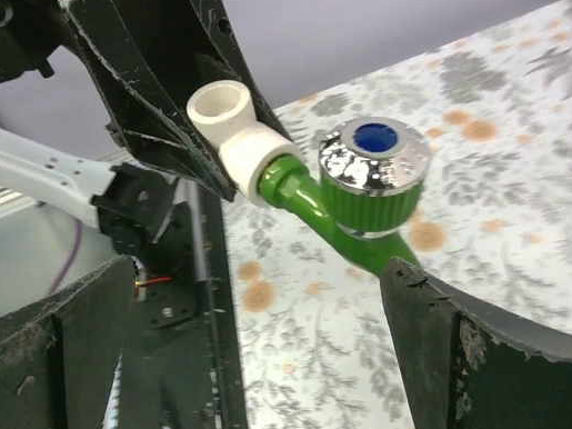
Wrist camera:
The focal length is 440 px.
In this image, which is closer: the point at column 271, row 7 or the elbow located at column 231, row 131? The elbow located at column 231, row 131
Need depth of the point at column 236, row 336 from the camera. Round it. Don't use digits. Forty-eight centimetres
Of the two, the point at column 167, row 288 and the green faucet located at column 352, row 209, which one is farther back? The point at column 167, row 288
